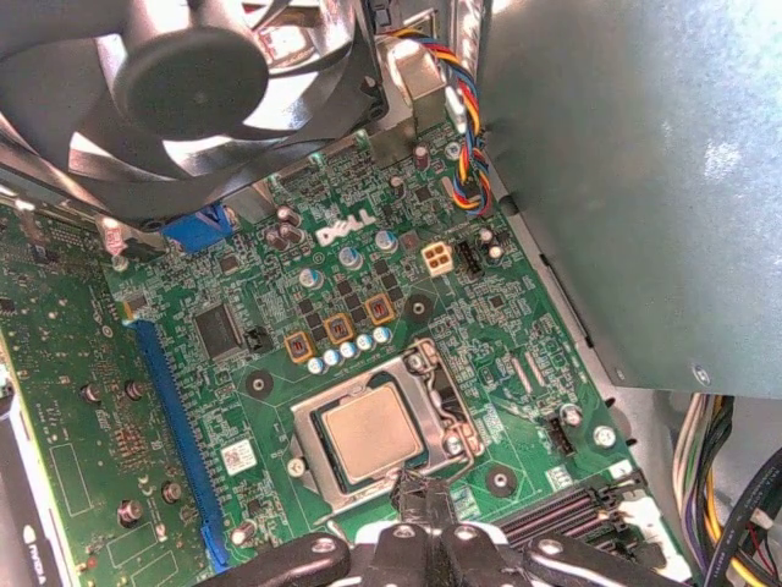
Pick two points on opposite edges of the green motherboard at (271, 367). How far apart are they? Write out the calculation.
Physical span ≈ 18.7 cm
Edge pixels: (29, 420), (552, 306)
Span in pixels = √((552 - 29)² + (420 - 306)²) = 535 px
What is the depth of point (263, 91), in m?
0.130
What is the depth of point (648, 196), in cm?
11.2
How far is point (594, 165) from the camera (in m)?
0.131
